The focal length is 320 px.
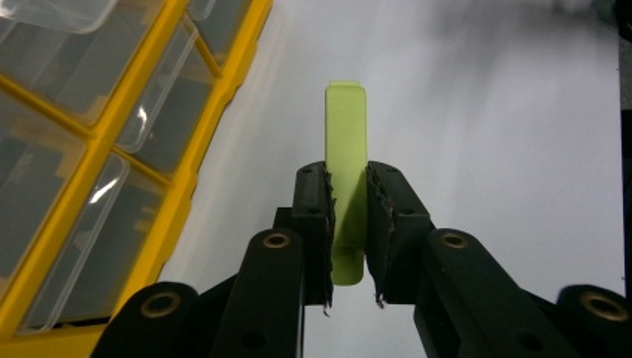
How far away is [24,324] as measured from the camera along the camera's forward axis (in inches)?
7.10

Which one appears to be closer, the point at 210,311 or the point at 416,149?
the point at 210,311

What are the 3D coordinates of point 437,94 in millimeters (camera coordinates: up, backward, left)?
(84, -322, -121)

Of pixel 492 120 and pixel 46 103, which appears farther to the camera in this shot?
pixel 492 120

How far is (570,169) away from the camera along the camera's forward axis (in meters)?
0.28

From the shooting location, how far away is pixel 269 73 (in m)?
0.35

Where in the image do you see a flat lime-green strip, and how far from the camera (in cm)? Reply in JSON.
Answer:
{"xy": [346, 158], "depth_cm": 10.4}

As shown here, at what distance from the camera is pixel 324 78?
344 millimetres

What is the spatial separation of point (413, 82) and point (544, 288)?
216 millimetres

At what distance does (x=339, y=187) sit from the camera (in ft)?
0.34

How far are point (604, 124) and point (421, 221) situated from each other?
326 mm

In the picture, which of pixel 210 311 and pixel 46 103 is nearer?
pixel 210 311

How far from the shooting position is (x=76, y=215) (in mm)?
198

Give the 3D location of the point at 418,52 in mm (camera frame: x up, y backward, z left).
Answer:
(134, -342, -108)

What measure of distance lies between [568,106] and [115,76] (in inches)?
14.99

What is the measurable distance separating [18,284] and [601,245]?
1.315 ft

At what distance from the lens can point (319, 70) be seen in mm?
348

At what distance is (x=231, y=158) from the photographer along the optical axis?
323 millimetres
